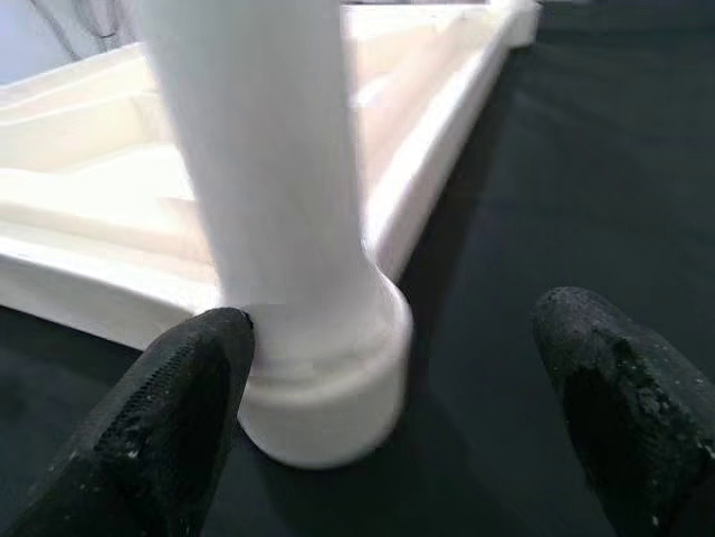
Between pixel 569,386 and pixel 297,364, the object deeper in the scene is pixel 297,364.
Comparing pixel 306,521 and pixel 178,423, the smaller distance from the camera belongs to pixel 178,423.
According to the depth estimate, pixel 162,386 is 6.5 cm from the camera.
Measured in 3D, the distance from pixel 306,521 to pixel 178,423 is 6.9 cm.
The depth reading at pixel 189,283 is 11.9 cm.
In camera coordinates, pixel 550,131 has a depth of 30.0 cm.
